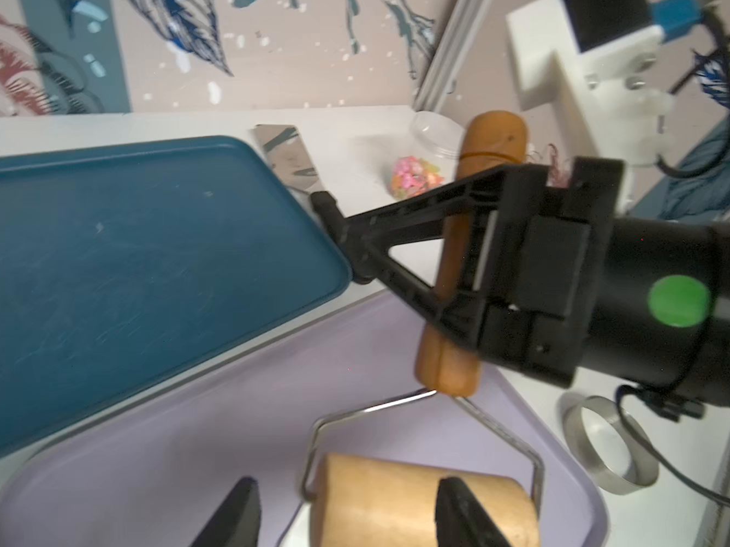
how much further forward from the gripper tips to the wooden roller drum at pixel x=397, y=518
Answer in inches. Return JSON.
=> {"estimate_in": 1.0}
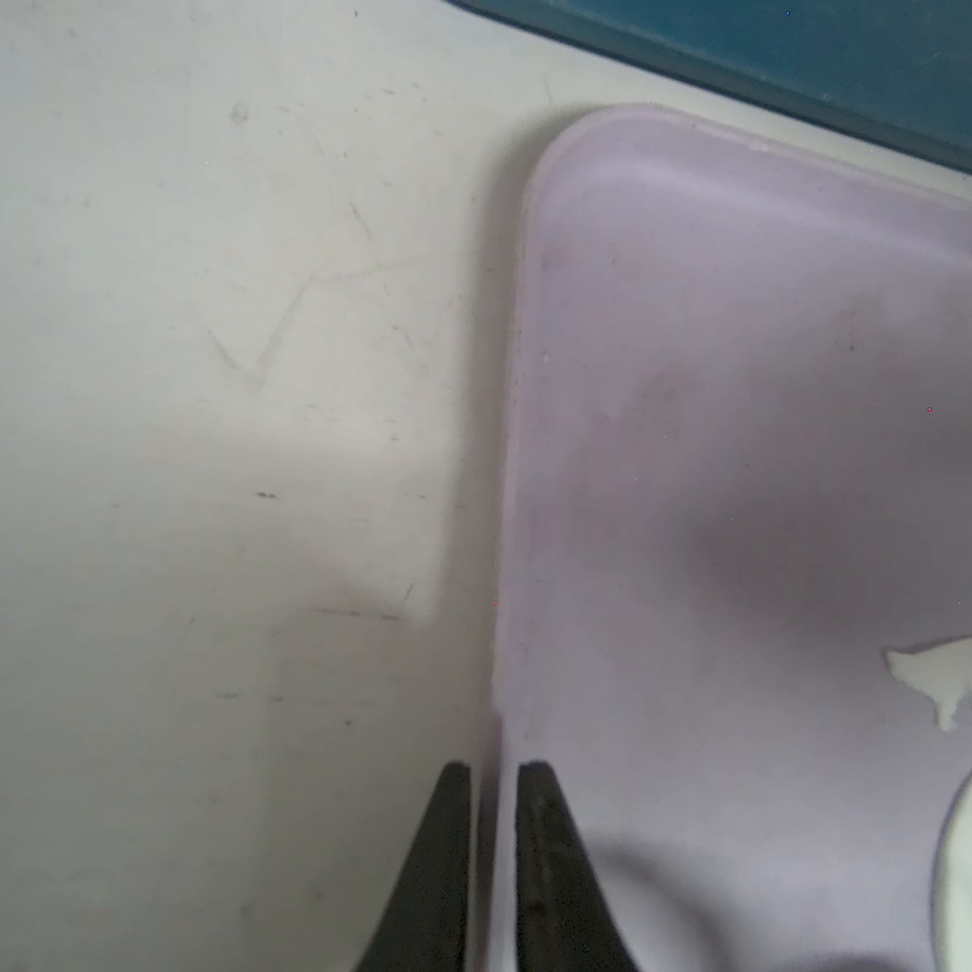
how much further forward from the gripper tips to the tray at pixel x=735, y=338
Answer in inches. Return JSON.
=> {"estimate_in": 2.6}
